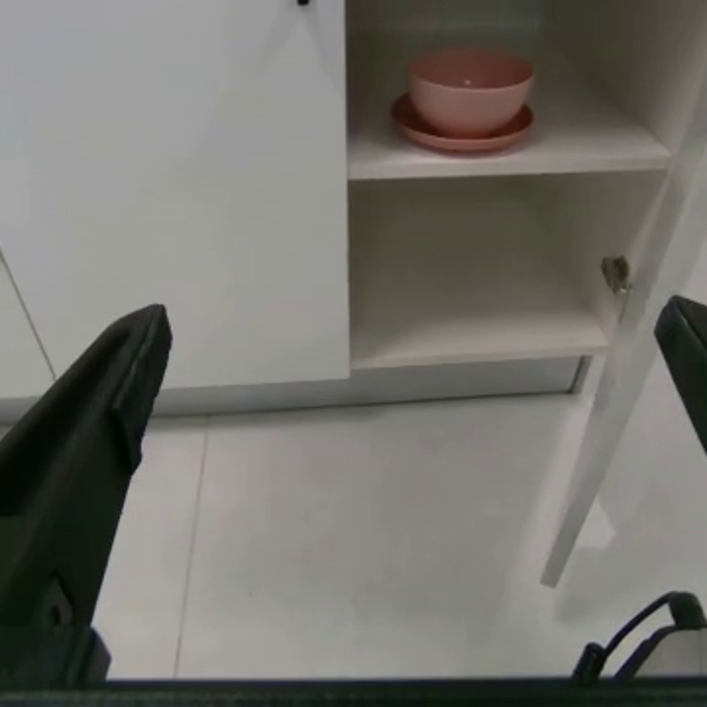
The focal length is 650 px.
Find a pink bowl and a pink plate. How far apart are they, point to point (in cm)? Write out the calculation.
Pink bowl: at (460, 67), depth ≈ 76.6 cm
Pink plate: at (421, 134), depth ≈ 72.2 cm
Offset across the image ≈ 10.8 cm
Depth offset = 76.6 - 72.2 = 4.4 cm
Straight-line distance = √(offset across the image² + depth offset²) = √(10.8² + 4.4²) = 11.7 cm
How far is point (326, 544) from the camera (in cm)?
80.8
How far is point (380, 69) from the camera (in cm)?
90.9
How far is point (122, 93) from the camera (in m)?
0.611
